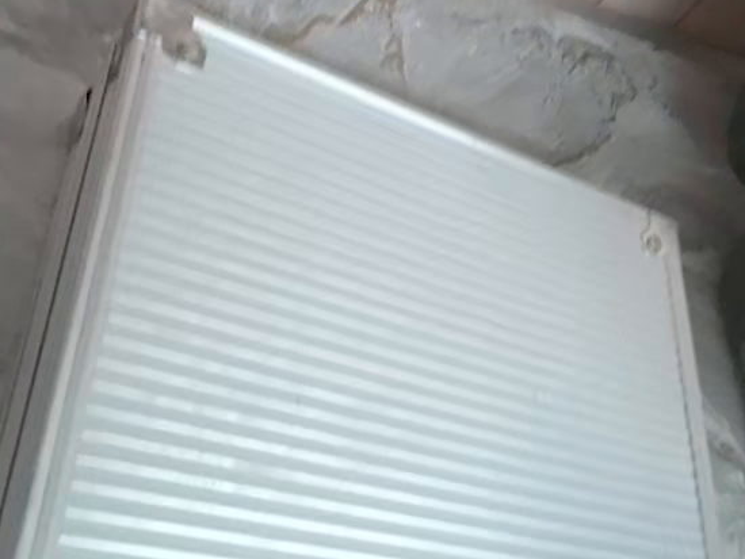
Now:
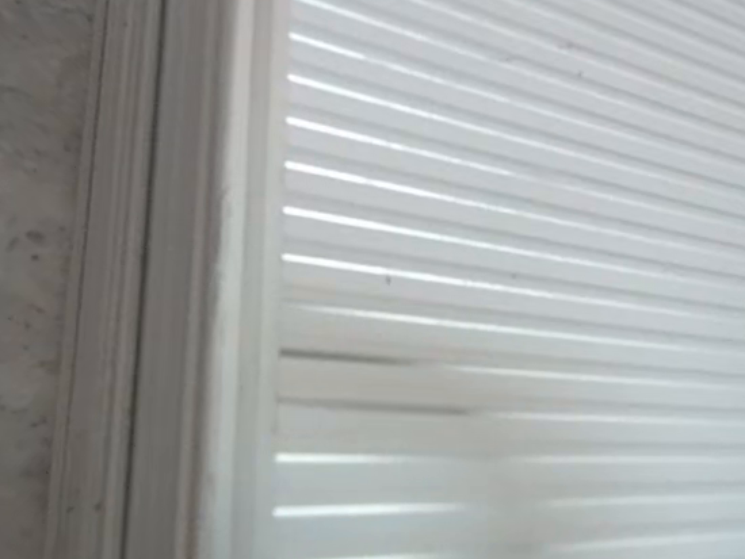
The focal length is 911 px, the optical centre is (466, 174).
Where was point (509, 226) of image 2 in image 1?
[300, 525]
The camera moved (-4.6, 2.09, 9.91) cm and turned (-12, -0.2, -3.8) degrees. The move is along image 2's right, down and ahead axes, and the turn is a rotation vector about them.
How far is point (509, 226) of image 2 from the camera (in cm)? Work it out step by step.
Match in image 1: (300, 525)
Lens distortion: small, but non-square pixels can throw off triangulation
Depth by eye ≈ 12.0 cm
